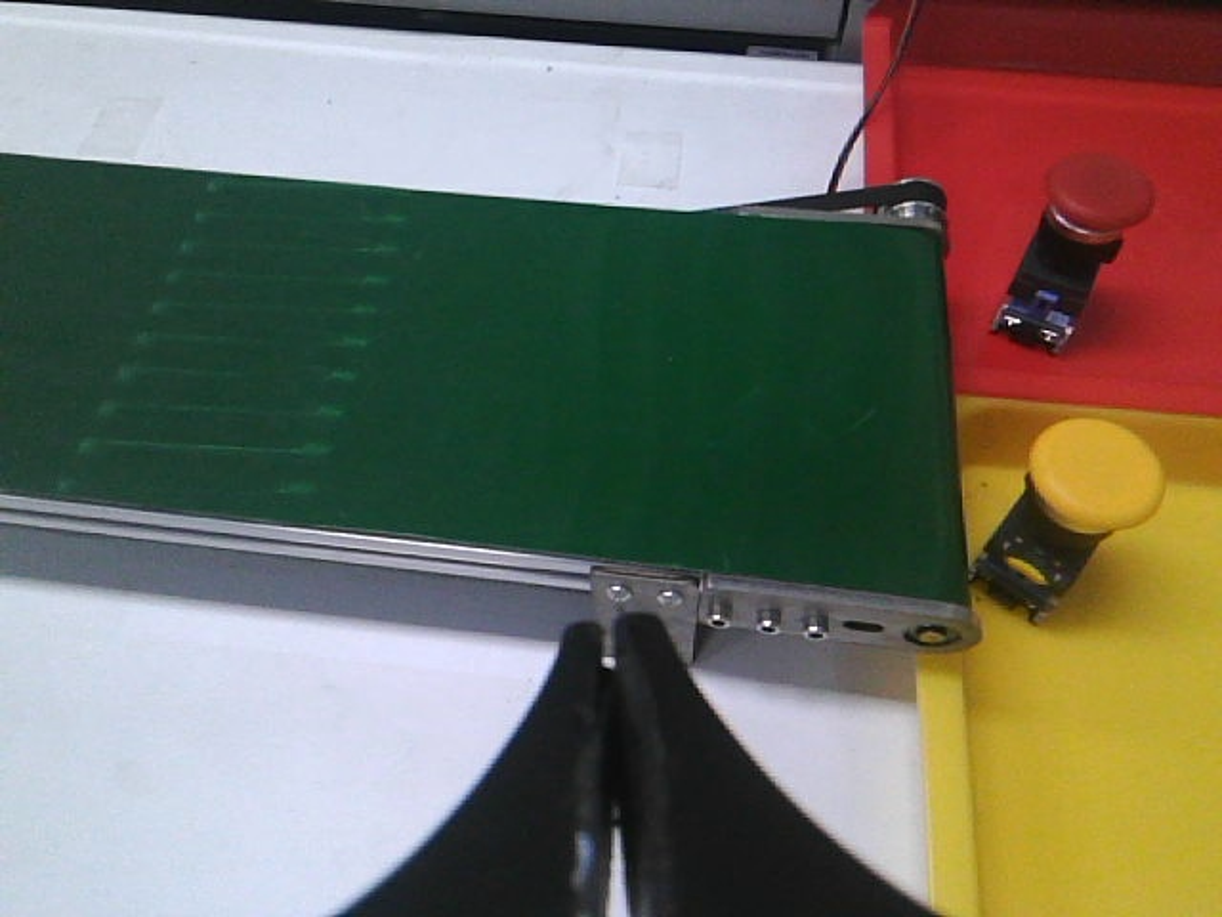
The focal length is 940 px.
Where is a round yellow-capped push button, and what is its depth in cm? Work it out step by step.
Position in the image: (1096, 476)
Endpoints: (1032, 476), (1163, 476)
Apparent size = 1163 - 1032 = 131 px
Actual size ≈ 3.8 cm
Distance from the camera = focal length · actual size / apparent size = 940 · 3.8 / 131 = 27.3 cm
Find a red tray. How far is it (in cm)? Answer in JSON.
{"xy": [969, 125], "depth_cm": 48.3}
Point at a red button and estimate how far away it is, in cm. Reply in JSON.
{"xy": [1100, 191], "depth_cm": 34.6}
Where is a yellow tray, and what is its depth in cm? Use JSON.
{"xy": [1075, 726], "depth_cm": 31.9}
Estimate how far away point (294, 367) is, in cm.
32.3
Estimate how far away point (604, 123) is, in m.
0.493
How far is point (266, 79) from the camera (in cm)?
51.9
